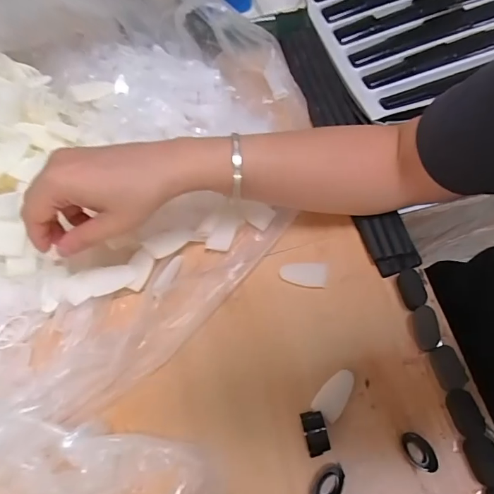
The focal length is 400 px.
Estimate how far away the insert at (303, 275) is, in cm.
38.1
